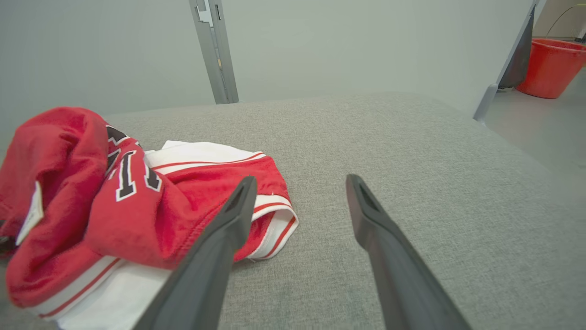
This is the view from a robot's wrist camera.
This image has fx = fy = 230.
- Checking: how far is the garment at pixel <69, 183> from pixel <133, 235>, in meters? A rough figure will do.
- 0.06 m.
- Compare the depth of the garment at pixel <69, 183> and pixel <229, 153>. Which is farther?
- Pixel <229, 153>.
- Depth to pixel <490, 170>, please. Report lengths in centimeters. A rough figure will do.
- 25 cm.
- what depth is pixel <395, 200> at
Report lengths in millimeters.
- 214 mm.
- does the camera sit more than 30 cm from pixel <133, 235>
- Nope.
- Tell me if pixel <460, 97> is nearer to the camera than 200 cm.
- Yep.
